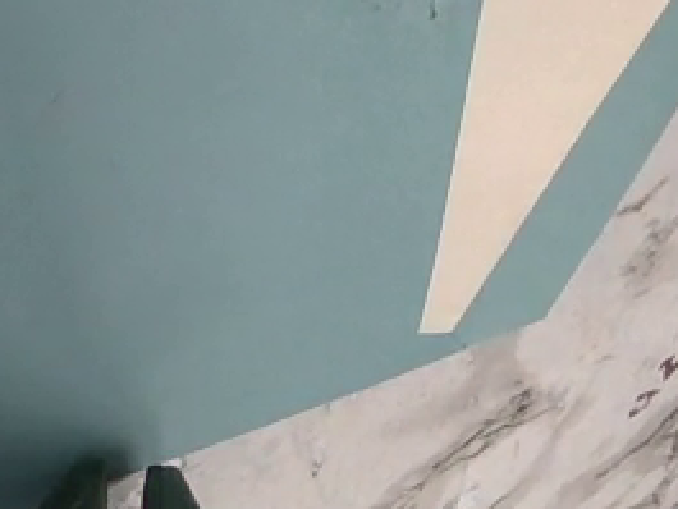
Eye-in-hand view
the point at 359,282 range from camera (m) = 0.161
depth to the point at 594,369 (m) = 0.235
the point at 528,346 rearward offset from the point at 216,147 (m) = 0.083
